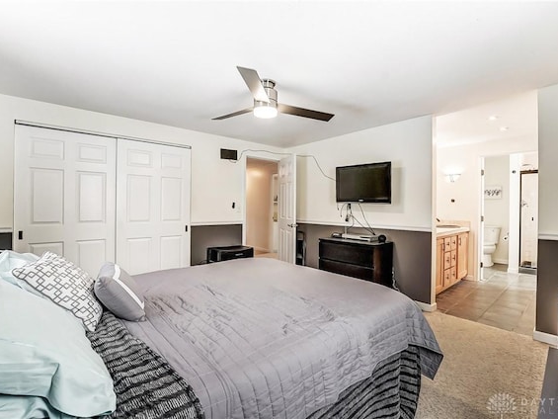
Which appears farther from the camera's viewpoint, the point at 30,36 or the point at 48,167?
the point at 48,167

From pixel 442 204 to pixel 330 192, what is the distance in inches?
96.0

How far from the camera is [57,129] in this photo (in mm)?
3242

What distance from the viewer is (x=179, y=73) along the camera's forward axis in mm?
2424

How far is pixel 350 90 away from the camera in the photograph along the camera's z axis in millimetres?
2711

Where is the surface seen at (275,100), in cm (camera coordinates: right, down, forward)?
(-3, -96, 250)

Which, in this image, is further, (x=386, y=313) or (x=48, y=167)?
(x=48, y=167)

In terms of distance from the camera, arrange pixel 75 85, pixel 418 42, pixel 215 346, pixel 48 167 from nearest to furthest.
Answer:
pixel 215 346 < pixel 418 42 < pixel 75 85 < pixel 48 167

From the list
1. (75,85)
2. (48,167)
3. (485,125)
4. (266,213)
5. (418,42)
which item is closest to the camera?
(418,42)

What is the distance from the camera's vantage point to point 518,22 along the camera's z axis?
1703 millimetres

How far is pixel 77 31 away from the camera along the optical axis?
1.84 meters

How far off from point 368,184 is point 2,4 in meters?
3.72

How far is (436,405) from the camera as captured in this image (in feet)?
6.06

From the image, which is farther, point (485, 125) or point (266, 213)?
point (266, 213)

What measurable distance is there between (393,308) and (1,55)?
10.8ft

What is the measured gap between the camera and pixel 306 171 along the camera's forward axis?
514cm

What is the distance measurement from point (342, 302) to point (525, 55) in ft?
7.35

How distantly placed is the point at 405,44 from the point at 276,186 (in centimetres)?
604

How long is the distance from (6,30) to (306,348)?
2612mm

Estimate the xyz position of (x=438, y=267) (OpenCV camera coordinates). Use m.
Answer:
(2.22, 0.80, 3.97)

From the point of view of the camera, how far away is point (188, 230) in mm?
4207

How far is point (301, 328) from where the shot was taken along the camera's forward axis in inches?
53.0

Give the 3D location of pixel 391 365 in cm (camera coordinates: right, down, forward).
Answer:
(63, 87, 160)
